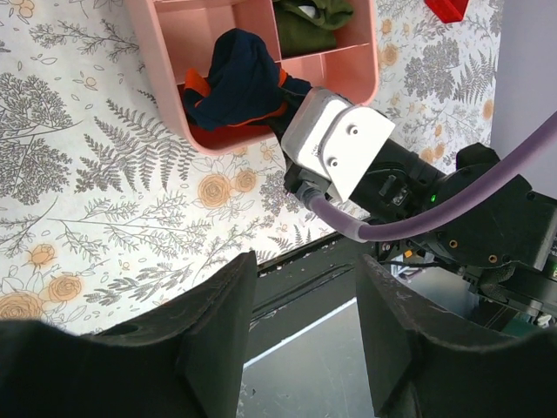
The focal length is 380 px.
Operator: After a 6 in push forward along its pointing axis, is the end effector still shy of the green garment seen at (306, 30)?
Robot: Yep
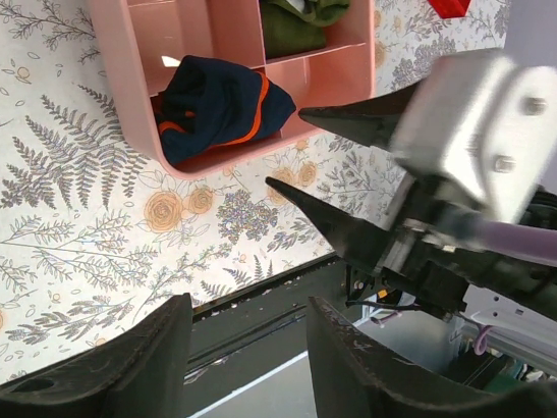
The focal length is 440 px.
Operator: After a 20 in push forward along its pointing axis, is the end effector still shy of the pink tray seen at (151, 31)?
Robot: Nope
